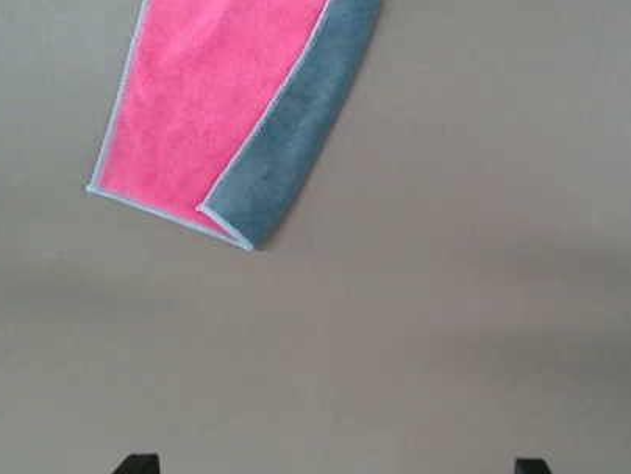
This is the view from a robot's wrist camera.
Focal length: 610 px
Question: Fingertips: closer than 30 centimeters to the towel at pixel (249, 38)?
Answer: No.

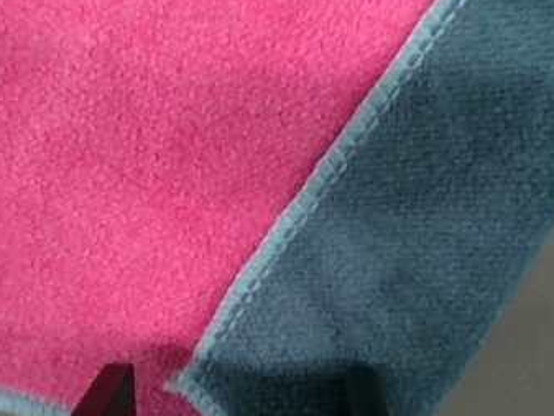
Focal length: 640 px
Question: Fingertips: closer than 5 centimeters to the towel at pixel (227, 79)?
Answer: No.

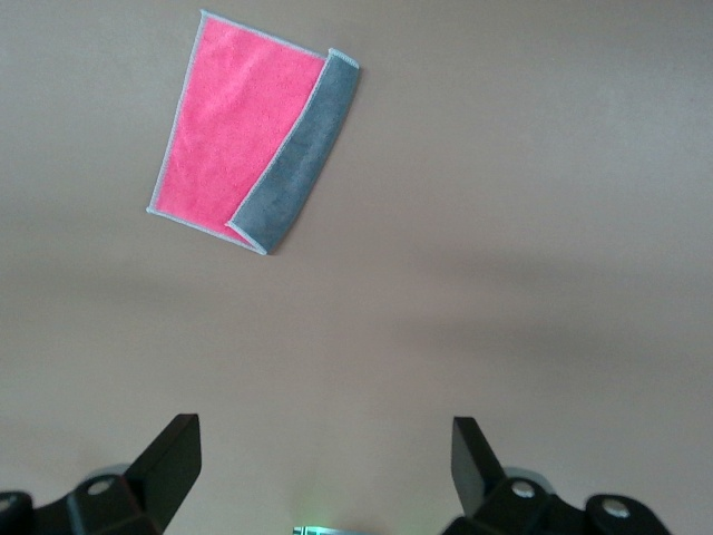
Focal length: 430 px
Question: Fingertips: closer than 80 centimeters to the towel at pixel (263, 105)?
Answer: Yes.

